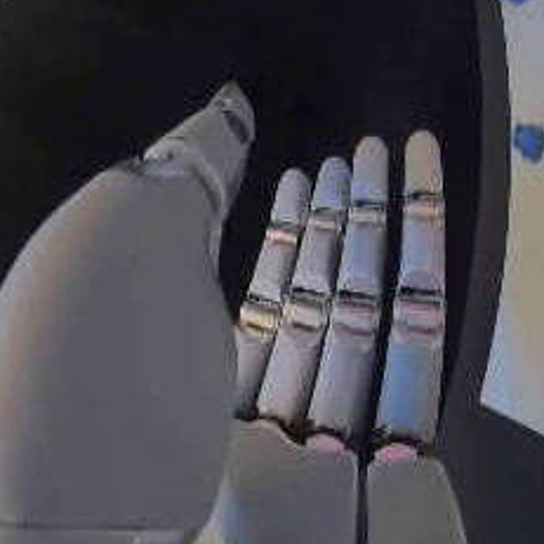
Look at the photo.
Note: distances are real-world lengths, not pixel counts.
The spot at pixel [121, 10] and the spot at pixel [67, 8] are 0.223 m apart.
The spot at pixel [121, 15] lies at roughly 0.599 m from the camera.
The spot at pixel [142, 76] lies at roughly 0.579 m from the camera.
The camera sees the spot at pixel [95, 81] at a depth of 0.585 m.
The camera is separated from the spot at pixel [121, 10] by 0.601 m.
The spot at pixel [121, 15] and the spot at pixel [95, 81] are 0.158 m apart.
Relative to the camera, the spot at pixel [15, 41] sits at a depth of 0.652 m.
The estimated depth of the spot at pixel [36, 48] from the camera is 0.628 m.
